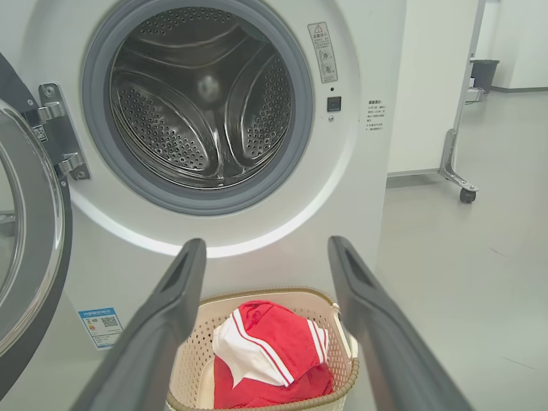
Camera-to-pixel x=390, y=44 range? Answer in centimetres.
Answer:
Somewhere near 41.2 centimeters.
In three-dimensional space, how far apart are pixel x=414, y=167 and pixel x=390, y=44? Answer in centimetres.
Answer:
Roughly 88.6 centimeters.
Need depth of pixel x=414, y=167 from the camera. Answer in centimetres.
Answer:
Estimated at 120.9 centimeters.
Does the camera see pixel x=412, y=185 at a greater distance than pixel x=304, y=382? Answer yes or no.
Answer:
Yes.
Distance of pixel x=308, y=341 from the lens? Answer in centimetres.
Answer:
46.5 centimeters from the camera.
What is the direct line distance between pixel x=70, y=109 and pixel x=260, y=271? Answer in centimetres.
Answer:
My estimate is 38.5 centimeters.
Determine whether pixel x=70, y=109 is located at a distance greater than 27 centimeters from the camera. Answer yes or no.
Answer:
Yes.
